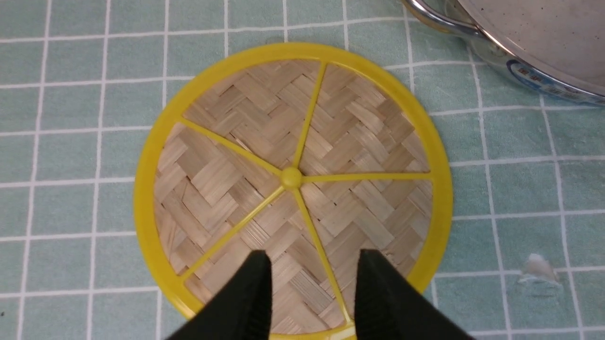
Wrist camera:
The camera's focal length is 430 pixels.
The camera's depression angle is 77 degrees.
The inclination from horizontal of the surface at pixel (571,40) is 4 degrees.
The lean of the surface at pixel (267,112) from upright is 80 degrees.
